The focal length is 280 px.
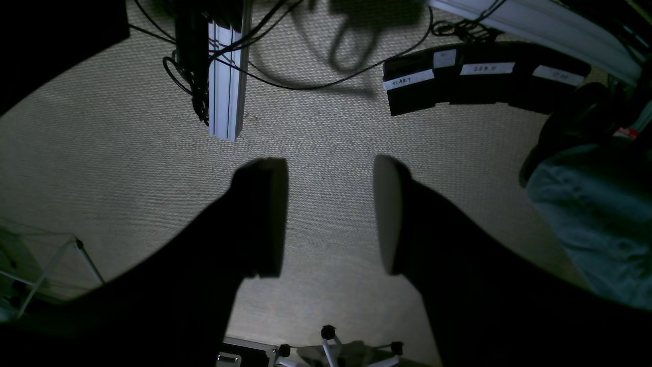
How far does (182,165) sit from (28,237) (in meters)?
0.840

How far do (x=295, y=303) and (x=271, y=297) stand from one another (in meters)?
0.100

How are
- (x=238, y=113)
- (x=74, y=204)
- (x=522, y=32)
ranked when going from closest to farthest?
(x=522, y=32), (x=238, y=113), (x=74, y=204)

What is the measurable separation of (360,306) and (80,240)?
1.080 m

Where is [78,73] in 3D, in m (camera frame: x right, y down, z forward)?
(-0.547, -0.245, 0.606)

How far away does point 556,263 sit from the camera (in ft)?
2.767

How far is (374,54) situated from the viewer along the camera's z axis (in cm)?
51.9

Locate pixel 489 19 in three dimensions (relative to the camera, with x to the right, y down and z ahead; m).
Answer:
(0.236, -0.238, 0.401)

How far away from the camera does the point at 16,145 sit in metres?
0.754

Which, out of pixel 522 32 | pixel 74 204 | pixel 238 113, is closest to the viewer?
pixel 522 32

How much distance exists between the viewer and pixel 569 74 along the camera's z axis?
1.501 feet

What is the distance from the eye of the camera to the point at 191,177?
0.764 meters

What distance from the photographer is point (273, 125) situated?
2.075 feet

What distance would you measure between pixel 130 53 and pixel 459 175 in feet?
2.527

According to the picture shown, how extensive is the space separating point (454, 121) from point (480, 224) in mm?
343

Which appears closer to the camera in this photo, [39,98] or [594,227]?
[594,227]

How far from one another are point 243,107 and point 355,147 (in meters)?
0.264

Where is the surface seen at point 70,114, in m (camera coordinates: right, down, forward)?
(-0.626, -0.170, 0.674)

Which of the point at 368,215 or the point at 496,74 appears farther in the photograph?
the point at 368,215

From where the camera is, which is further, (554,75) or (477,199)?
(477,199)

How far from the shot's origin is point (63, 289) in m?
1.277

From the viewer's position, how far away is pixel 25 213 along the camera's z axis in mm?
947

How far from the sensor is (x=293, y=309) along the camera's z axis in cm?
118.5
